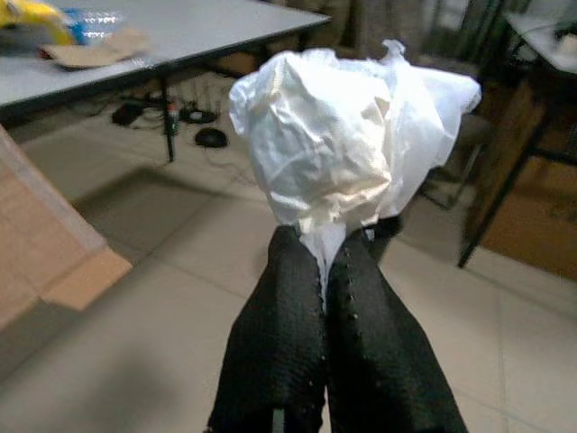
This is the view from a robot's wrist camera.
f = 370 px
(1) i need the depth for the crumpled white wad located at column 347, row 144
In inches, please. Round it.
Solution: I'd estimate 3 inches.
(2) Depth of point column 310, row 157 from the viewer? In inches, please. Round it.
Solution: Depth: 3 inches.
(3) How far does point column 396, row 53 lie from the point of view of this shot? In inches, please. Round it.
Solution: 4 inches or so.
